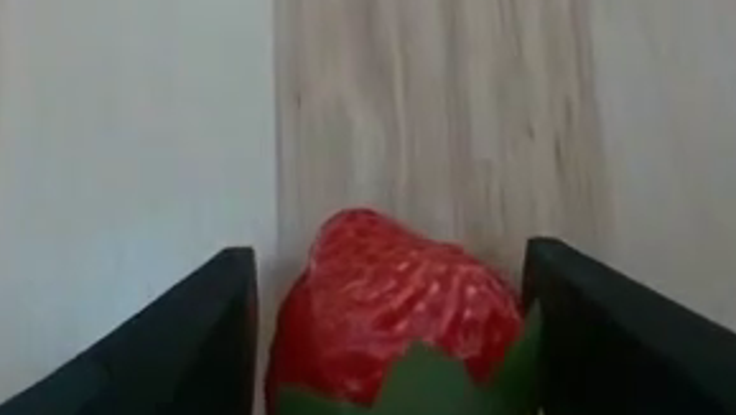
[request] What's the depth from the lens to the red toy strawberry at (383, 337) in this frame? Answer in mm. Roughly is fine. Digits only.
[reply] 98
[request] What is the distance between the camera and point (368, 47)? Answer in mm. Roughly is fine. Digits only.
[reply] 127
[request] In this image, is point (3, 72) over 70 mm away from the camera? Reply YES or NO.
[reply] YES.
